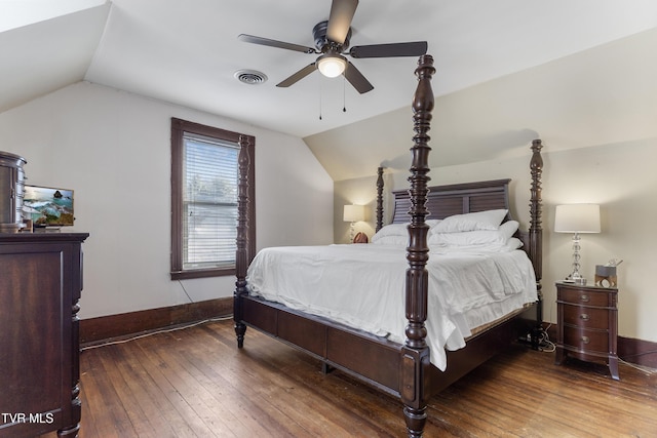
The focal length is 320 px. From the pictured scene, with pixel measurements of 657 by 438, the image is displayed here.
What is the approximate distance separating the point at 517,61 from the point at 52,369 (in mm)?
3559

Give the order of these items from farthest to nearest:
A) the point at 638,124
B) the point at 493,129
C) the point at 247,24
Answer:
the point at 493,129
the point at 638,124
the point at 247,24

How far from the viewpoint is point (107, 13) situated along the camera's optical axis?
81.4 inches

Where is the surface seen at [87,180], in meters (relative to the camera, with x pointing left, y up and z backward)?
(2.33, 0.38, -3.07)

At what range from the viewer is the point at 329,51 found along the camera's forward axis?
2.14 metres

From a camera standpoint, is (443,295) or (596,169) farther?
(596,169)

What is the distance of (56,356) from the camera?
1.44m

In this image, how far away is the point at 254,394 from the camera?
2.17m

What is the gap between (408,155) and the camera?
4.26 metres

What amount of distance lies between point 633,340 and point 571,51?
2476 millimetres

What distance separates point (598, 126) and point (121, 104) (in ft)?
15.1

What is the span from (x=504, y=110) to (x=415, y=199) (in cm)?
216

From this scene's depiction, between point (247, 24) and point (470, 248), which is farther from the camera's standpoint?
point (470, 248)

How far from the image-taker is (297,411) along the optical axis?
196 cm

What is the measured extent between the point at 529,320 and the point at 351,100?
2882 mm

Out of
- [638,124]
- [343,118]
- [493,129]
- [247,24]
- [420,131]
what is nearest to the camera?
[420,131]

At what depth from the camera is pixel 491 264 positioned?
94.3 inches

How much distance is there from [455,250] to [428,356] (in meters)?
1.50

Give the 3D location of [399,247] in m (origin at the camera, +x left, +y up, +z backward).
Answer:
(-0.78, -0.31, -3.48)

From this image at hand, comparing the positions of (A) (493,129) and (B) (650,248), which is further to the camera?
(A) (493,129)

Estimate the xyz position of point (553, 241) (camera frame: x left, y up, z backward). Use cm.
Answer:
(-228, -23, -322)

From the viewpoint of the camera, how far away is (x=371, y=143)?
443 centimetres

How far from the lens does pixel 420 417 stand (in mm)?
1647
